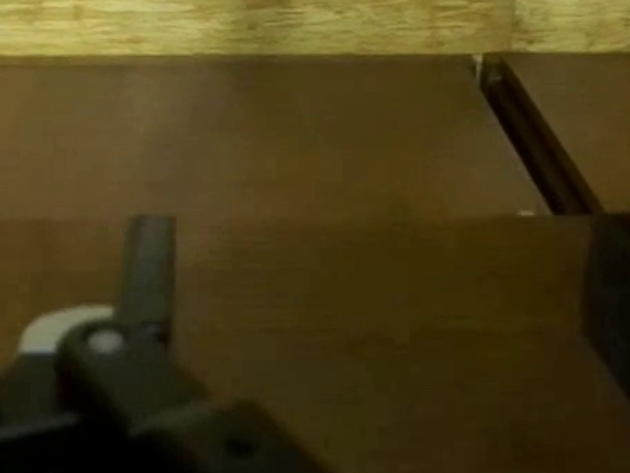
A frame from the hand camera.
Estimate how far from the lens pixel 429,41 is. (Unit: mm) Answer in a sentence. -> The distance from the camera to pixel 429,41 is 1132 millimeters.
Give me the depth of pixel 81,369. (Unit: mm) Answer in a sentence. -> In camera coordinates, pixel 81,369 has a depth of 115 millimeters.
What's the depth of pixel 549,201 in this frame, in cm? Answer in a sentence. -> In this image, the depth of pixel 549,201 is roughly 87.0 centimeters.
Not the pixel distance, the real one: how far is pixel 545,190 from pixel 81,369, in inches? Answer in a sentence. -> The vector from pixel 545,190 to pixel 81,369 has a length of 31.4 inches.
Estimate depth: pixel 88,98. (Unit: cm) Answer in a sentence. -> Seen from the camera, pixel 88,98 lies at a depth of 99.3 centimeters.
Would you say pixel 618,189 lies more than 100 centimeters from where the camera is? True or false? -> False
